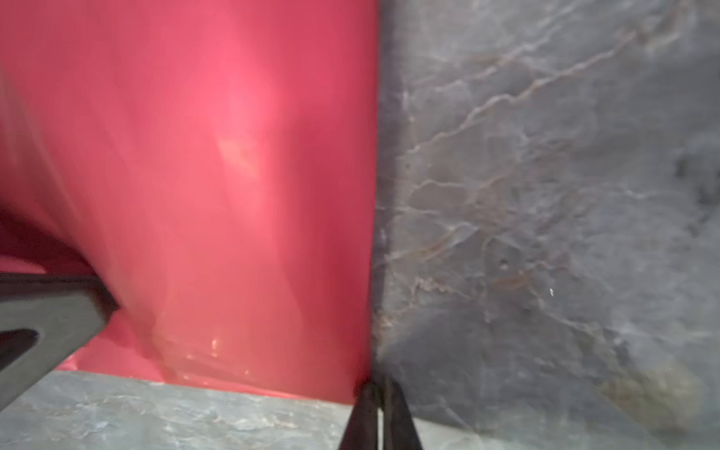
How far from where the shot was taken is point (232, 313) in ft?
0.318

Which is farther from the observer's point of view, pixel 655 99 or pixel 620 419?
pixel 620 419

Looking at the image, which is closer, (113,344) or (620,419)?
(620,419)

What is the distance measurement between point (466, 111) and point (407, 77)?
0.014m

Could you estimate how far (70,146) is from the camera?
0.084 meters

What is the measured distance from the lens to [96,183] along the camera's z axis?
0.284 feet

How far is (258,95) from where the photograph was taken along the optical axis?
6.8cm

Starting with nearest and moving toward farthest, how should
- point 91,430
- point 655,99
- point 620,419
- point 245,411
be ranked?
point 655,99 < point 620,419 < point 245,411 < point 91,430

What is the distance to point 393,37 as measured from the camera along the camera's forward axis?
6.4 cm

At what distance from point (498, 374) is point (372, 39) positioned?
0.084 m

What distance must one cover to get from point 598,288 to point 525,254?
0.059 ft

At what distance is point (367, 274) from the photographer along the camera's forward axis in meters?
0.084

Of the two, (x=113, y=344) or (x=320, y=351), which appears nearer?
(x=320, y=351)

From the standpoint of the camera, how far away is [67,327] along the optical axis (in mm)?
99

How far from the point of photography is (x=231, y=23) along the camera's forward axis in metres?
0.063

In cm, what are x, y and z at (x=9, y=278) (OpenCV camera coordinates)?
(-9.6, 1.4, 9.3)

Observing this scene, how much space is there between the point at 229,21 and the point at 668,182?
93 mm

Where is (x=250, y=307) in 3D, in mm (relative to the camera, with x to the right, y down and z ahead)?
(-32, 22, 94)

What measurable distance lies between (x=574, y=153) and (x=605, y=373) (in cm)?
5.4

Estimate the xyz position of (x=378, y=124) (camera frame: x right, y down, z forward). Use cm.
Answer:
(0.5, -2.1, 7.1)

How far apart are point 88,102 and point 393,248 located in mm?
79

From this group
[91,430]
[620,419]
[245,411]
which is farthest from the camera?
[91,430]

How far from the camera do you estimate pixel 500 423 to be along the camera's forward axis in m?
0.089
